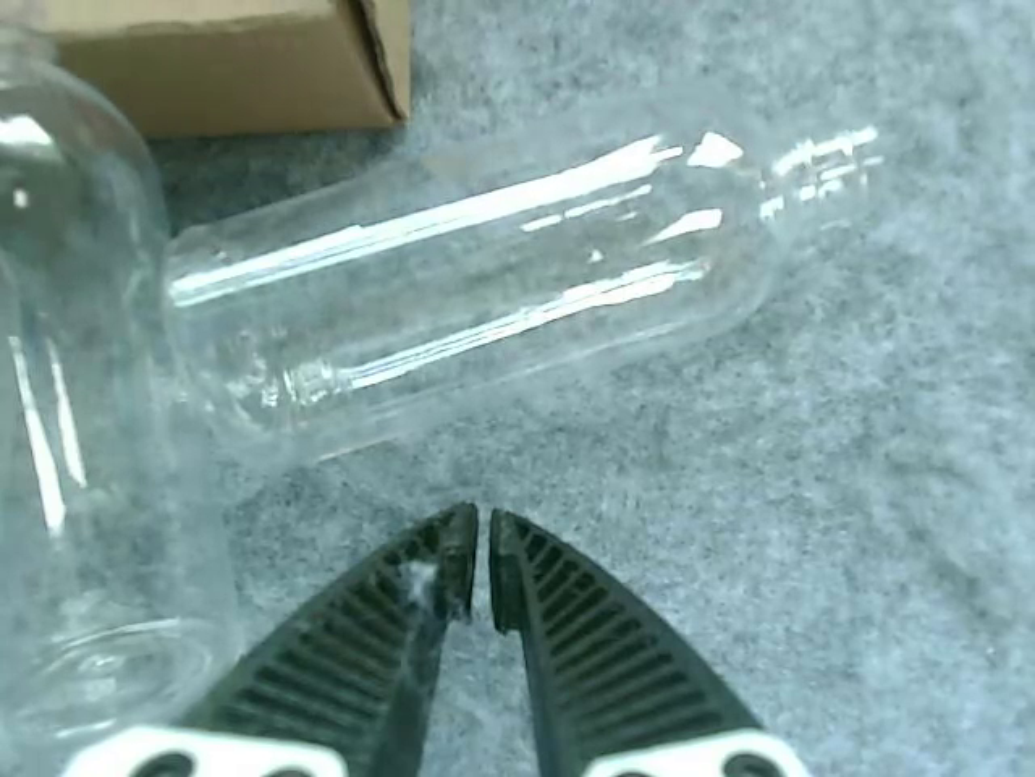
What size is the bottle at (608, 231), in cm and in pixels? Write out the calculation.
Physical size ≈ 14.1 cm
Edge pixels: (186, 366), (878, 145)
Apparent size = √((878 - 186)² + (366 - 145)²) = 726 px
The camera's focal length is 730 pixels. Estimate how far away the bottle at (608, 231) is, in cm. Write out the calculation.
Depth = focal length × physical size / apparent size = 730 × 14.1 / 726 = 14.2 cm
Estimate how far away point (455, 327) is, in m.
0.141
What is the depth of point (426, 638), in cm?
9.7
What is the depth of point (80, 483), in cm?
14.0
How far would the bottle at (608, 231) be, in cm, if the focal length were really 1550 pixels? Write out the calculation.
Depth = focal length × physical size / apparent size = 1550 × 14.1 / 726 = 30.1 cm
